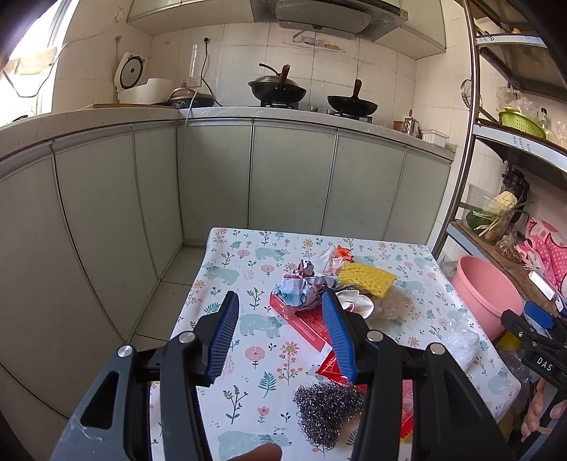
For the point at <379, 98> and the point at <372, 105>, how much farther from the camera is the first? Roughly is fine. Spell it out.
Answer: Twenty-six centimetres
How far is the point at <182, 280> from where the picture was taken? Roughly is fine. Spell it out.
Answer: Ninety-seven centimetres
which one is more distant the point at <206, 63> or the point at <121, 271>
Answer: The point at <206, 63>
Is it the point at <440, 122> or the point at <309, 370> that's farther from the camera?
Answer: The point at <440, 122>
